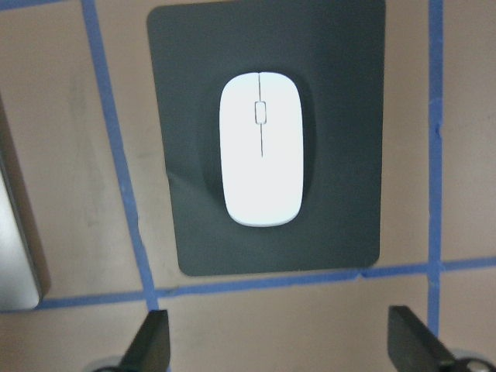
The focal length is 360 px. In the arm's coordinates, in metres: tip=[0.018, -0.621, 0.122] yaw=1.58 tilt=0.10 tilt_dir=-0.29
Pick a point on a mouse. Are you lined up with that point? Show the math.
Mouse: pixel (260, 119)
Where the gripper would land: (270, 227)
Gap right in the image: about -0.006 m
Gap up in the image: about 0.086 m
Image right, in the arm's axes = (cos(yaw), sin(yaw)) = (cos(1.58), sin(1.58)) = (-0.009, 1.000)
Image up, in the arm's axes = (-sin(yaw), cos(yaw)) = (-1.000, -0.009)
Move = gap right * image right + gap up * image up = -0.006 * (-0.009, 1.000) + 0.086 * (-1.000, -0.009) = (-0.086, -0.007) m
Goal = tip + move = (0.018, -0.621) + (-0.086, -0.007) = (-0.068, -0.628) m
Length of the move = sqrt((-0.086)^2 + (-0.007)^2) = 0.086 m
Lined up (within 0.02 m)? 0.086 >= 0.02, so no
